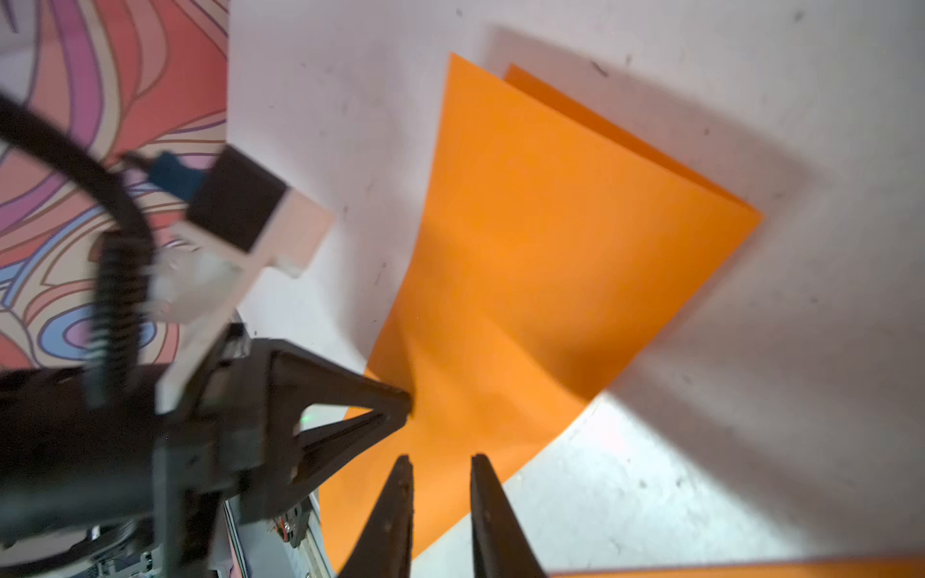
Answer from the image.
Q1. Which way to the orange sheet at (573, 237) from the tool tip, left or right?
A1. right

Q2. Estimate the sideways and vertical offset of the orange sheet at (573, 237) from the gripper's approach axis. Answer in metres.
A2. right by 0.043, up by 0.053

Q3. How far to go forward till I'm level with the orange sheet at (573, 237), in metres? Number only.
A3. 0.045

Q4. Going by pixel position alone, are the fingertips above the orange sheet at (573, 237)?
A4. no

